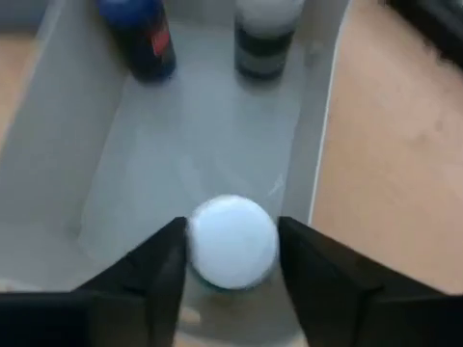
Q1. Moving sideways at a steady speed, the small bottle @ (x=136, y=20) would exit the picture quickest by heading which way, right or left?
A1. left

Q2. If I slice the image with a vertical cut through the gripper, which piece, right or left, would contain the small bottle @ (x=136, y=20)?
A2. left

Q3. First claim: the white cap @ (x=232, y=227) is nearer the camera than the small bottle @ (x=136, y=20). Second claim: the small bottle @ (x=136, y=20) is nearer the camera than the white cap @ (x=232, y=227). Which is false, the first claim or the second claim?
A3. the second claim

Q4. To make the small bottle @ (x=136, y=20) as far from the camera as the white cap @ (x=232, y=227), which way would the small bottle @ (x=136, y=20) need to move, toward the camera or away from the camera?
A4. toward the camera

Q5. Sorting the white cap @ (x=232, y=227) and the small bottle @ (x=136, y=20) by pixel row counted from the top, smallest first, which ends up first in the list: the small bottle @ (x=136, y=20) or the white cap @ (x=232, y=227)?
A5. the small bottle

